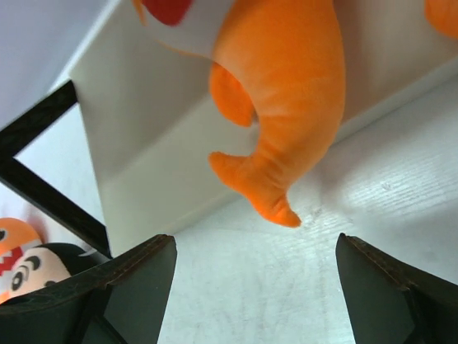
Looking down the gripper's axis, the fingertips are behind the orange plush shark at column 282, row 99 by 67 mm.
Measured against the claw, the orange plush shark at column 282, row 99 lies right.
